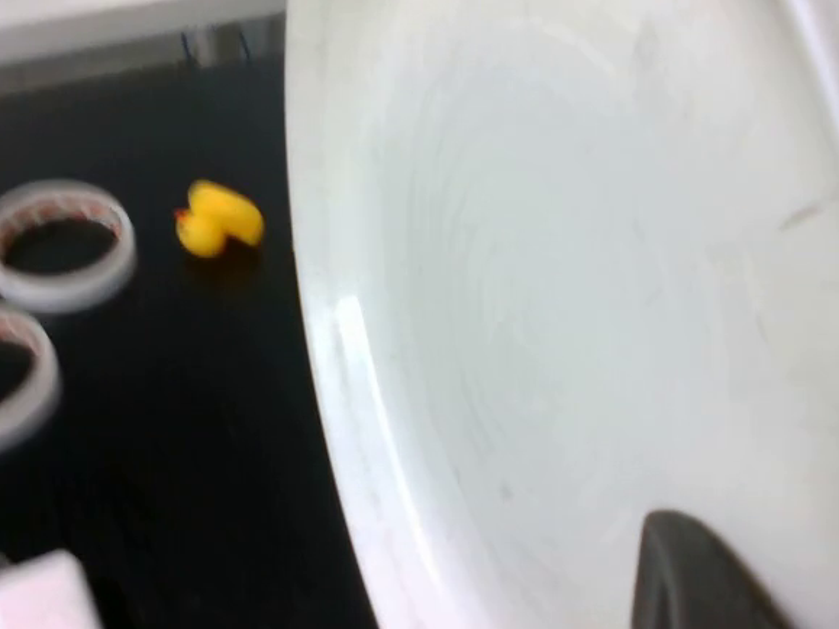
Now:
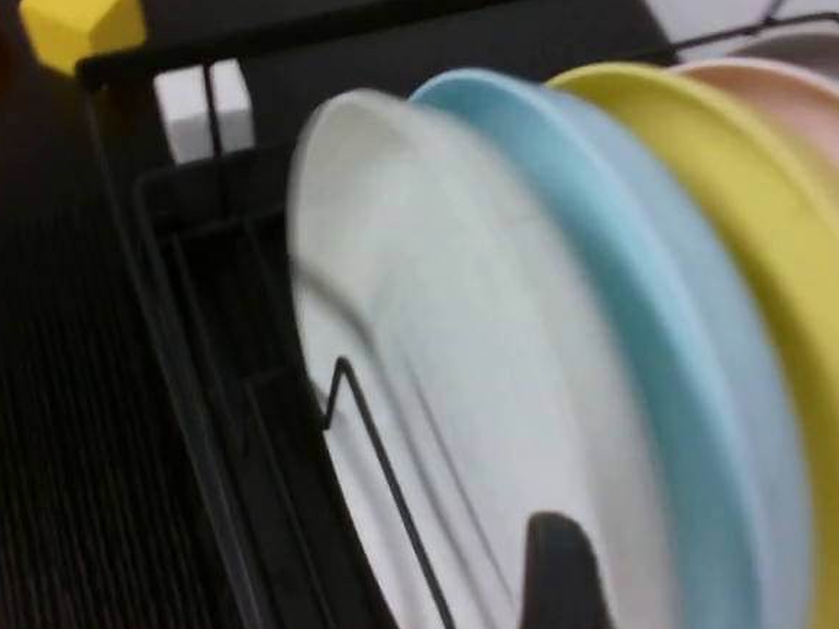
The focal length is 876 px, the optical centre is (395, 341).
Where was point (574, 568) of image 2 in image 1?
on the gripper
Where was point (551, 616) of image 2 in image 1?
on the gripper
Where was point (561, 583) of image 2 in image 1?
on the gripper
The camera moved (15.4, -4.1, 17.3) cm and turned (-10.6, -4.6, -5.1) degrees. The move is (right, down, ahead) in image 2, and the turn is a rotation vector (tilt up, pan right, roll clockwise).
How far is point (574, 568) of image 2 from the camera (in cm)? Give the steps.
Match in image 1: it moves with the camera, so can't triangulate
Estimated depth ~ 9.8 cm
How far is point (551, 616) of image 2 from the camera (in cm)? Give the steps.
Match in image 1: it moves with the camera, so can't triangulate
Estimated depth ~ 8.9 cm
